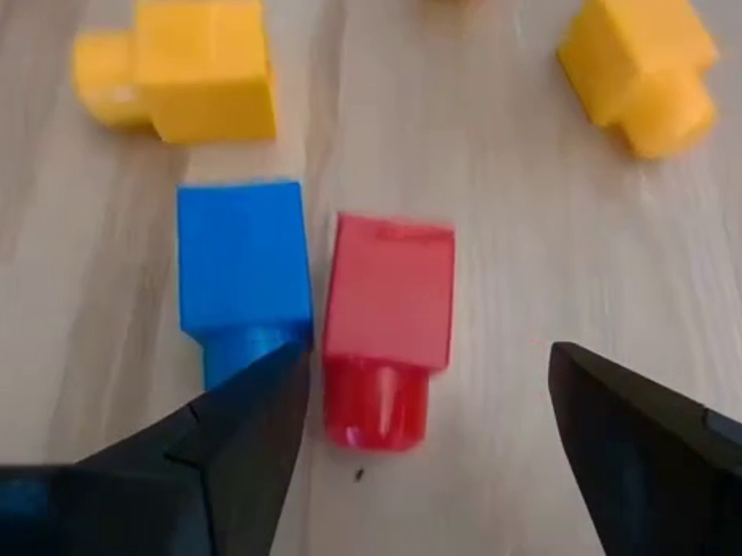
Q: distance between the yellow block located at [189, 61] and the red block located at [386, 340]? Use m. Digits only.
=> 0.098
Find the true width of the red block located at [386, 340]. Use m. Digits only.
=> 0.028
Longest side of the red block located at [386, 340] — how long? Use m. Digits only.
=> 0.054
In this picture, how far from the camera is the red block located at [386, 340]? Use m. Digits only.
=> 0.114
